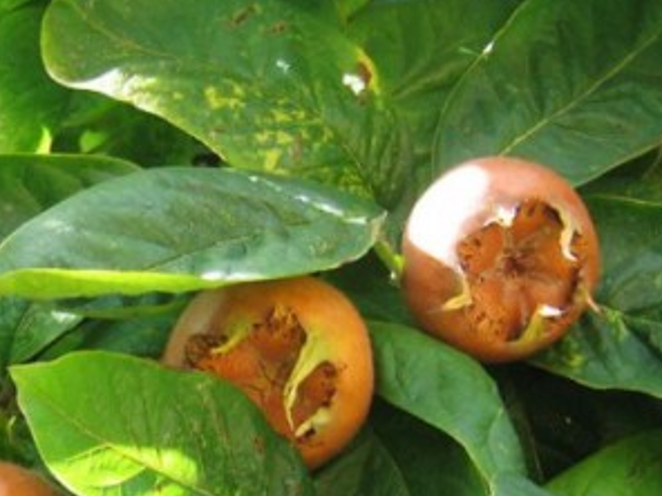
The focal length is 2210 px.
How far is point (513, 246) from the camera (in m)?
0.433
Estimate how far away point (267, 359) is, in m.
0.421
